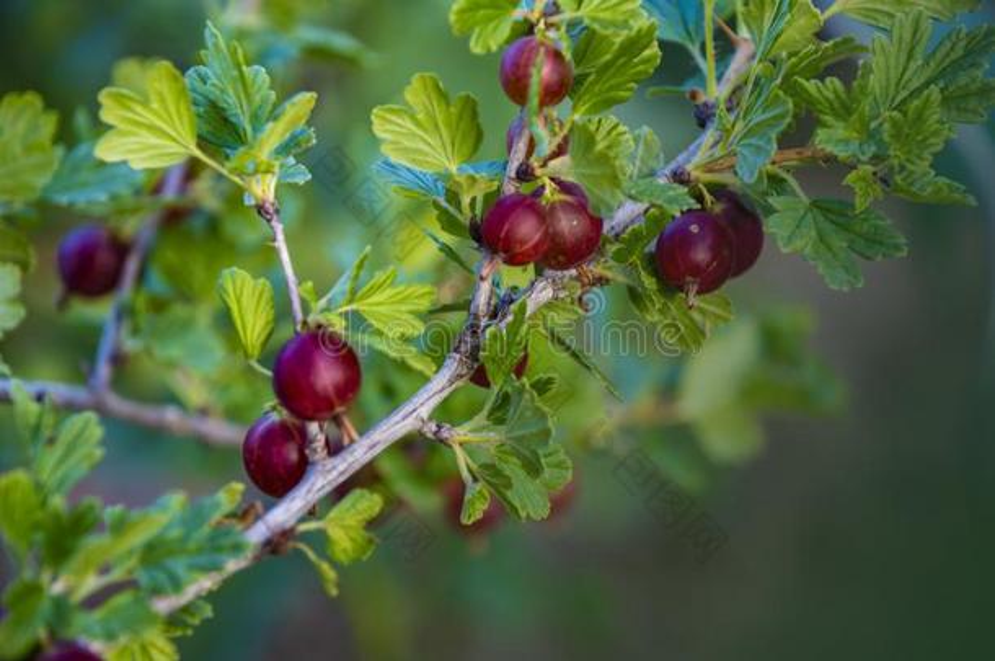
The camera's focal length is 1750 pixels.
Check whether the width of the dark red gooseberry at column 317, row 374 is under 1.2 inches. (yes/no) yes
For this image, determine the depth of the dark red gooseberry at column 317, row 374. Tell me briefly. Estimated at 11.4 inches.
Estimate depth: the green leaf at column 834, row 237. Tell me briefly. 11.6 inches, roughly.
